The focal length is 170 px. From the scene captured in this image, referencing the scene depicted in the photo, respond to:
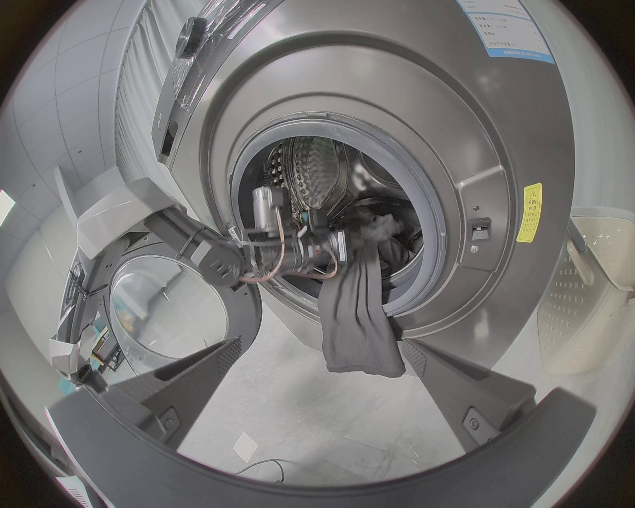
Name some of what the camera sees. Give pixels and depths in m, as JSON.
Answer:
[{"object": "hanging cloth", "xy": [358, 317], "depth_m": 0.289}]

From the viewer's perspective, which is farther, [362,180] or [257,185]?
[362,180]

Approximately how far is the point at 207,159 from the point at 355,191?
0.354m

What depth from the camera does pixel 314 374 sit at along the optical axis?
1.725 feet

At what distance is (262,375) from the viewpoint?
1.948ft

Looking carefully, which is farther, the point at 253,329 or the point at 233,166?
the point at 253,329

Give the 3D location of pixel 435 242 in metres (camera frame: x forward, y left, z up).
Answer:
(0.147, -0.115, 0.011)

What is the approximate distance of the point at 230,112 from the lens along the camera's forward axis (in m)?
0.154

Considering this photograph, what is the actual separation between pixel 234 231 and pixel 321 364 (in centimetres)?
52.7

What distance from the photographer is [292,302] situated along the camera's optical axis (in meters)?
0.402

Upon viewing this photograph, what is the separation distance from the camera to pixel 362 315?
0.283 meters

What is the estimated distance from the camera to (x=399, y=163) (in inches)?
4.79

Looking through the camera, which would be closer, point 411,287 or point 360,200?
point 411,287

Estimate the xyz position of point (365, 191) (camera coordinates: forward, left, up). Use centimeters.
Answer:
(42.7, -12.7, 16.4)

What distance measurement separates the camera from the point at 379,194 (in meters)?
0.416

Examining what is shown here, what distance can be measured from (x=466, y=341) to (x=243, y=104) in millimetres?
449

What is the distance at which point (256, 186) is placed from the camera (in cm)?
27.1

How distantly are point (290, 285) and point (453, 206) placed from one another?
0.319m
